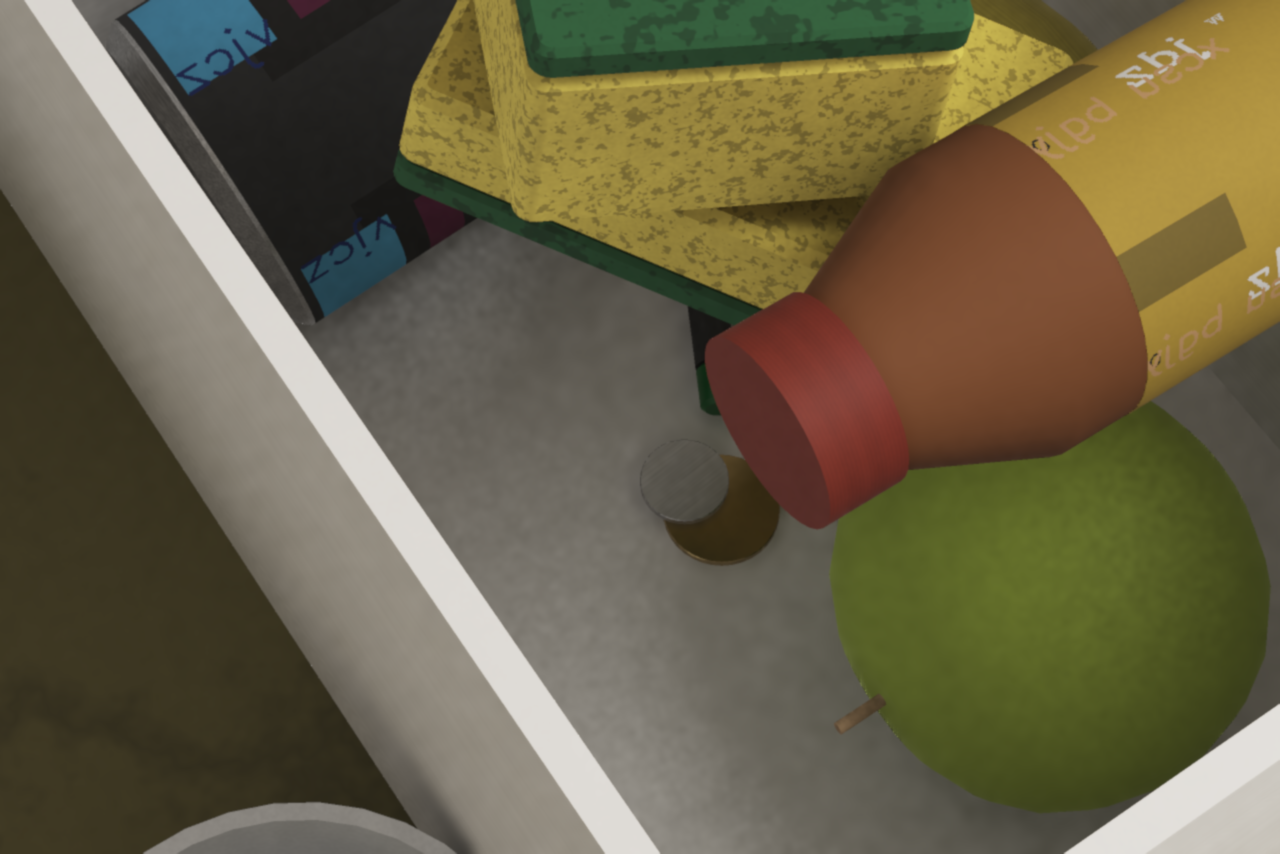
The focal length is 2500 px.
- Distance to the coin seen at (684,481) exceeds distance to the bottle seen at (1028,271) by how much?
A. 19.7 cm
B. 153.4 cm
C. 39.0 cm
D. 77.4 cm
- A.
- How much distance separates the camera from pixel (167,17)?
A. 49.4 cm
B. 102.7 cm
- A.
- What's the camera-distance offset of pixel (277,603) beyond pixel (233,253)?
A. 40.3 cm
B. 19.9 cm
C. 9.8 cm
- B.
